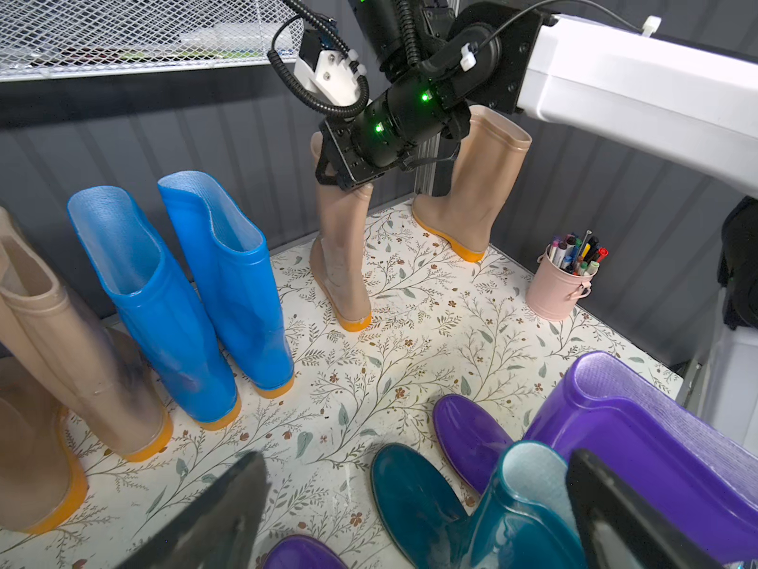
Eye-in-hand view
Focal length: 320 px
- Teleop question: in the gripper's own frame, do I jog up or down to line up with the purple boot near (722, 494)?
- Down
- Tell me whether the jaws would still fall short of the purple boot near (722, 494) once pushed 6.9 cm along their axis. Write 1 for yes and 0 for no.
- 0
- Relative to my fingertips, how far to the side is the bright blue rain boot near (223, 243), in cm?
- Left: 18.1 cm
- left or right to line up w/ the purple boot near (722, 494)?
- Right
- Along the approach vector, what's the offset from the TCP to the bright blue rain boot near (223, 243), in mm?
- 223 mm
